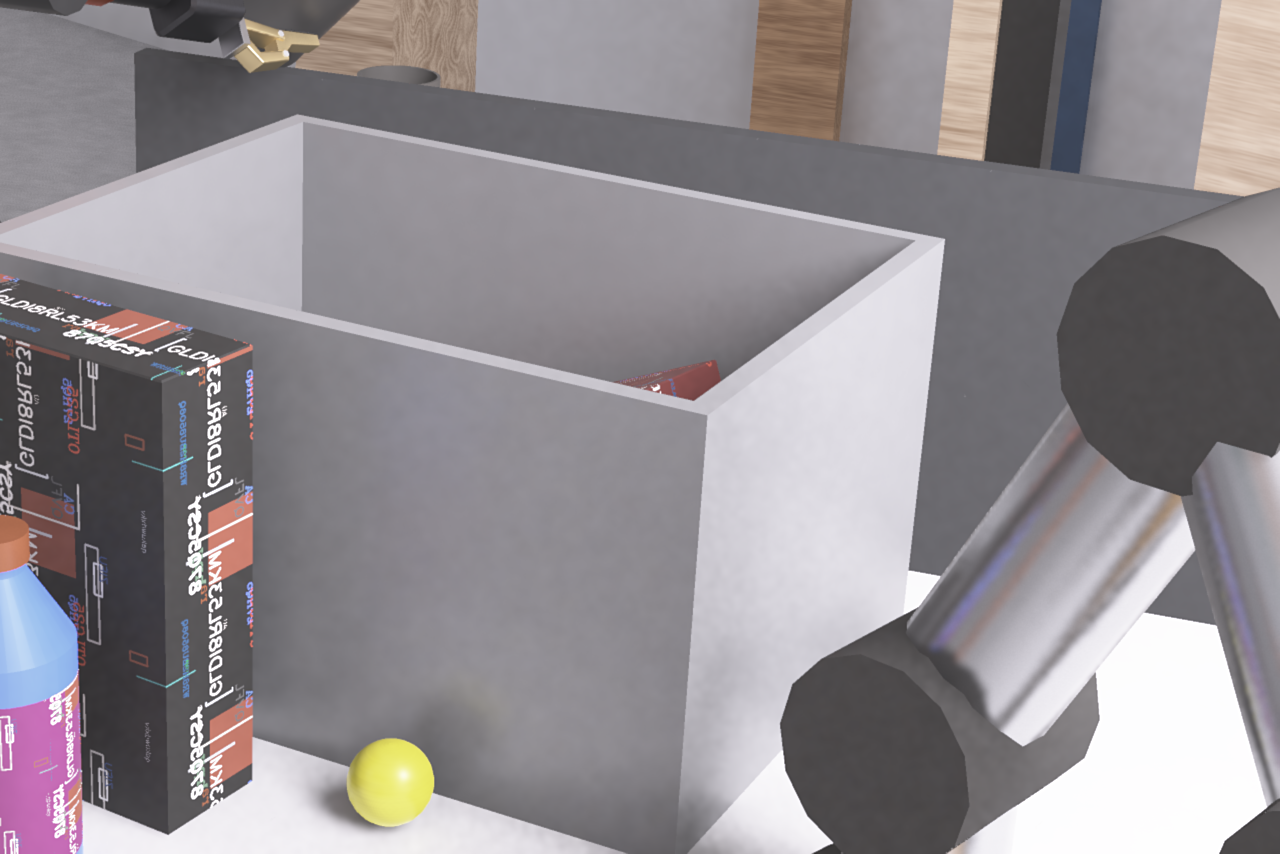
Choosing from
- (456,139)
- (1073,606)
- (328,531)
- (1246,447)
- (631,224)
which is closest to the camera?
(1246,447)

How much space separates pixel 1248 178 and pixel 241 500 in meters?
1.539

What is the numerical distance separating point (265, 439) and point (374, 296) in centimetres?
31.3

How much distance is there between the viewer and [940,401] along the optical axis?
1.745m

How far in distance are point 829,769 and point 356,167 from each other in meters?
0.573

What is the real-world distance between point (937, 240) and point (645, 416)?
11.67 inches

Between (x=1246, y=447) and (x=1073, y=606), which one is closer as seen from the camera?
(x=1246, y=447)

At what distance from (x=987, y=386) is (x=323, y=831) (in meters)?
0.759

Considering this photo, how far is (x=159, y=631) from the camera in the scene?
1.066 m

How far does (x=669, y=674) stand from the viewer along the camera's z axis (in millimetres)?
1071

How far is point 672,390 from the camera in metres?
1.240

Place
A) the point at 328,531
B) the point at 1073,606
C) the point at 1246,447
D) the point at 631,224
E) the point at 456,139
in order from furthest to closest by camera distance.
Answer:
the point at 456,139 > the point at 631,224 > the point at 328,531 > the point at 1073,606 > the point at 1246,447

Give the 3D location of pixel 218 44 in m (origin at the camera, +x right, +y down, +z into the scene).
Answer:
(-0.955, -0.867, 5.542)

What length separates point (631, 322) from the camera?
136.1 cm

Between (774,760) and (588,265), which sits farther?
(588,265)

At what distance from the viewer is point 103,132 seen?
498.6cm

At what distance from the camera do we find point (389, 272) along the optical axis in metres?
1.422

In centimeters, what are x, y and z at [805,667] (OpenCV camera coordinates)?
(8.2, 12.0, 121.6)

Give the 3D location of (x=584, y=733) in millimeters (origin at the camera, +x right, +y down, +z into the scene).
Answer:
(-25, 138, 1102)

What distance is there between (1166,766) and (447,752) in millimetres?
361

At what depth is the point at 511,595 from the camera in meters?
1.096

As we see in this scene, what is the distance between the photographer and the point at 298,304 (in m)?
1.453

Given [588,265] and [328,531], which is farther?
[588,265]
